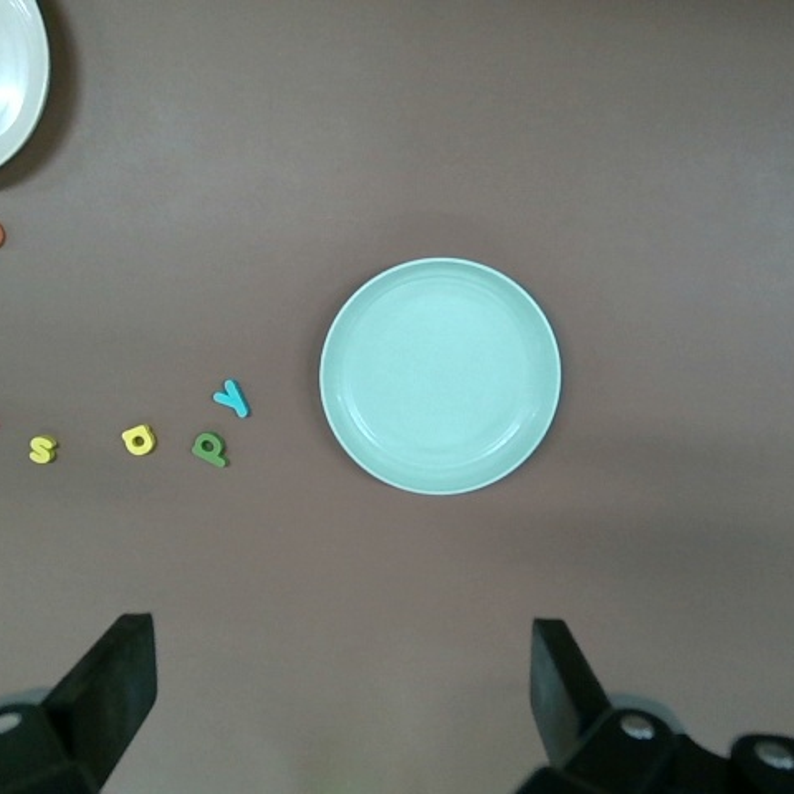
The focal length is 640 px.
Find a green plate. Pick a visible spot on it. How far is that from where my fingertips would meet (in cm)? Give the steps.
Where the fingertips would meet: at (349, 632), depth ≈ 16.4 cm
Green plate: at (439, 377), depth ≈ 55.1 cm
Forward = object depth - fingertip depth = 55.1 - 16.4 = 38.7 cm
Right of the fingertips ≈ 5.2 cm
Down from the fingertips ≈ -7.8 cm
Distance = √(forward² + right² + down²) = √(38.7² + 5.2² + (-7.8)²) = 39.8 cm
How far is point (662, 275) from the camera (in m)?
0.528
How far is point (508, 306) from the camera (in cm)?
52.8
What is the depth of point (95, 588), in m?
0.615
